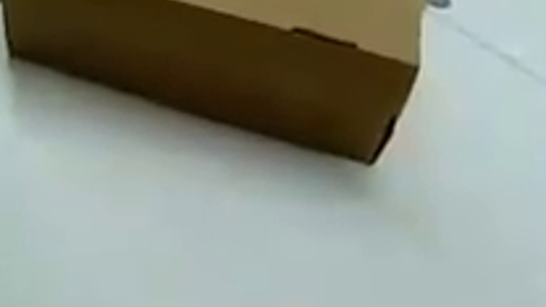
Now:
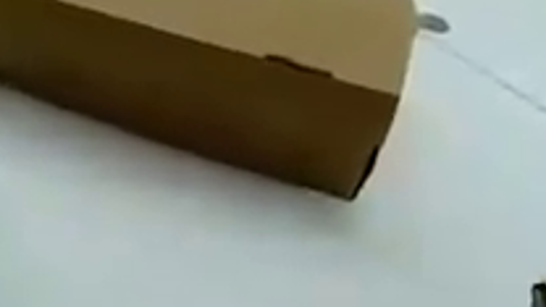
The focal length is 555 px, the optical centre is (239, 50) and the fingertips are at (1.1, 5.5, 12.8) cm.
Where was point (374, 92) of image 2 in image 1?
[397, 62]
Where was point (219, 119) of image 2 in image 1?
[244, 89]
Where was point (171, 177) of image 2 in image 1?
[197, 146]
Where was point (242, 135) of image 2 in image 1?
[266, 104]
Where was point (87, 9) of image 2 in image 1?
out of view
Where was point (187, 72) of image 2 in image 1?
[216, 45]
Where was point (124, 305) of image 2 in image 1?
[159, 271]
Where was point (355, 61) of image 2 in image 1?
[375, 34]
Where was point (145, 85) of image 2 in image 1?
[173, 58]
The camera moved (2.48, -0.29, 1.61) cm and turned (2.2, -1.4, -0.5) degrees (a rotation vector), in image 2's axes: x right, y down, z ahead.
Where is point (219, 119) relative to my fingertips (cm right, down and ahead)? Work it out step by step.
In image 1: (244, 89)
Lens distortion: small
Without the rotation = (244, 89) rotated by (-2.2, 1.4, 0.5) degrees = (257, 111)
Disparity in x = 257 − 219 = 38 px
Pixels from centre = 257 − 239 = 18 px
Depth = (focal length × move right − pixels from centre × move ahead) ÷ disparity = (555 × 2.48 − 18 × 1.61) ÷ 38 = (1376.4 − 28.98) ÷ 38 = 1347.42 ÷ 38 = 35.5 cm
Right of the camera = (x − centre x) × depth ÷ focal length = (219 − 239) × 35.5 ÷ 555 = -1.3 cm
Down from the camera = (y − centre y) × depth ÷ focal length = (119 − 50) × 35.5 ÷ 555 = 4.4 cm
Offset = (right, down, depth) − fingertips = (-1.3, 4.4, 35.5) − (1.1, 5.5, 12.8) = (-2.4, -1.1, 22.7) cm
Between the fingers? no
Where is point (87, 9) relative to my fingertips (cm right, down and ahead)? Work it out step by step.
In image 1: out of view, so can't triangulate
Depth by eye ≈ 33.1 cm
Right of the camera ≈ -9.3 cm
Down from the camera ≈ -2.6 cm
Offset = (right, down, depth) − fingertips = (-9.3, -2.6, 33.1) − (1.1, 5.5, 12.8) = (-10.4, -8.1, 20.3) cm
Between the fingers? no
